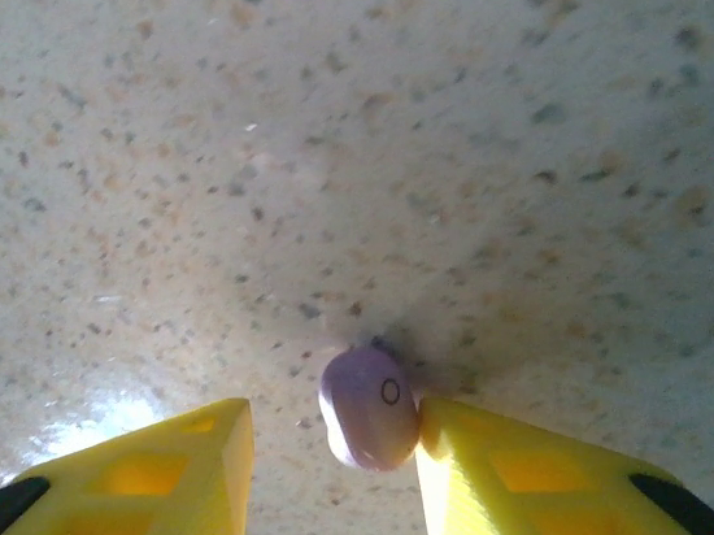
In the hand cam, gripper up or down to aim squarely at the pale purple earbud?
up
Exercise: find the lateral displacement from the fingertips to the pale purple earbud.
right by 0.005 m
